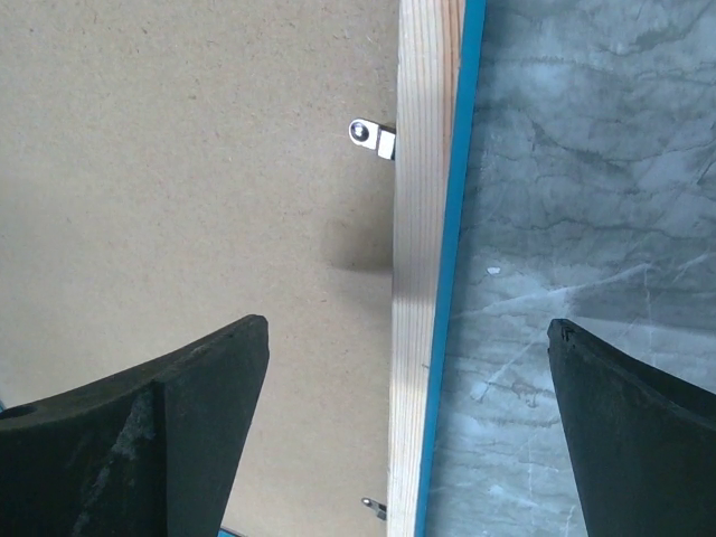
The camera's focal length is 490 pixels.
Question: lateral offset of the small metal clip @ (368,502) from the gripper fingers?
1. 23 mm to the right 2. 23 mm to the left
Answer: 2

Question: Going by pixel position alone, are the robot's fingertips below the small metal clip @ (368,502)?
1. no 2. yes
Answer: 1

